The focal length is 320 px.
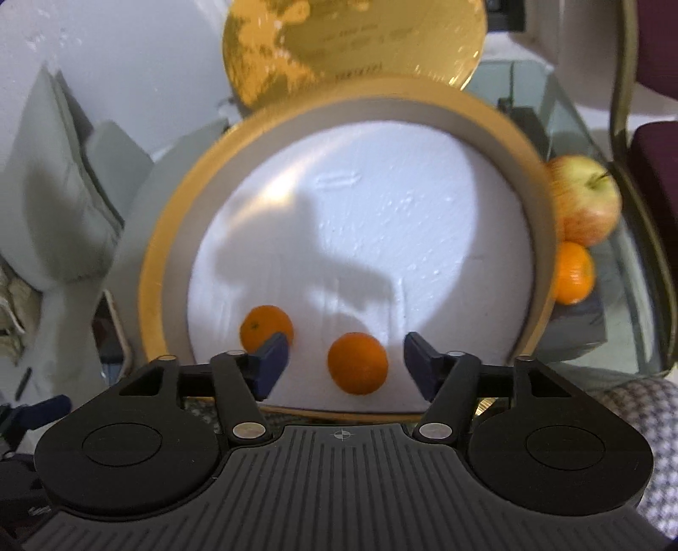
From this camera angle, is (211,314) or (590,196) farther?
(211,314)

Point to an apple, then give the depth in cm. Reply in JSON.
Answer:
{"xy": [586, 198], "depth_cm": 18.3}

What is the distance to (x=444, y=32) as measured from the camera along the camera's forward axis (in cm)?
29.1

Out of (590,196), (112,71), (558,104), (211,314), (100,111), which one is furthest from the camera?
(100,111)

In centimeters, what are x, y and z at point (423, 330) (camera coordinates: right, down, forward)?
(5.8, 4.6, 23.4)

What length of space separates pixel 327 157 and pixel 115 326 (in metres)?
0.36

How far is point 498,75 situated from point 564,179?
1.031 ft

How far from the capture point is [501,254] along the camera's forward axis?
23.7 cm

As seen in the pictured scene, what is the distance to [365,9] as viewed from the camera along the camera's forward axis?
301 millimetres

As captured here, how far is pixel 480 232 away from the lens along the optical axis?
0.821 feet

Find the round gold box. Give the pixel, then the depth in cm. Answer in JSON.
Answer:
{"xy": [536, 203], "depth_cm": 20.5}

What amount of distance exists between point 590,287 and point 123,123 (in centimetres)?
82.8

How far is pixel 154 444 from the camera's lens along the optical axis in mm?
48

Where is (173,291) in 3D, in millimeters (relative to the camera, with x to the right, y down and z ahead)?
(-188, 23, 307)

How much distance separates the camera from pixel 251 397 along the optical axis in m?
0.07

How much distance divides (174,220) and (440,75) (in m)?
0.35

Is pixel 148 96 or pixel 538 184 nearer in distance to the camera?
pixel 538 184

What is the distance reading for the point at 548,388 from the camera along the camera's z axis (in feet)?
0.24

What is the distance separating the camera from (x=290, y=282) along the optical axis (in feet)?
0.95
